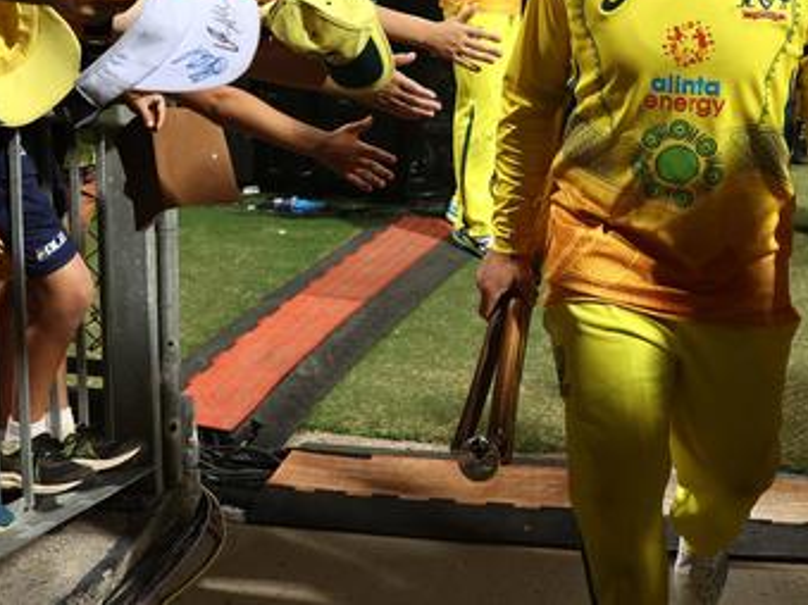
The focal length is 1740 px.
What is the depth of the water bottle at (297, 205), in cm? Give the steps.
Endpoints: (267, 204), (327, 207)
Real size ≈ 33.1 cm
Apparent size = √((327 - 267)² + (207 - 204)²) = 60 px
Distance = focal length × real size / apparent size = 1740 × 33.1 / 60 = 959.9 cm
